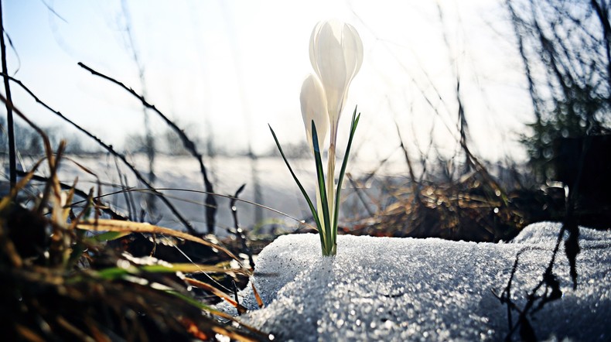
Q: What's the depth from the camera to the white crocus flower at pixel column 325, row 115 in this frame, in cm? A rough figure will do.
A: 25 cm.
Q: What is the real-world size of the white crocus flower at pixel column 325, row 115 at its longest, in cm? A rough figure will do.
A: 11 cm.
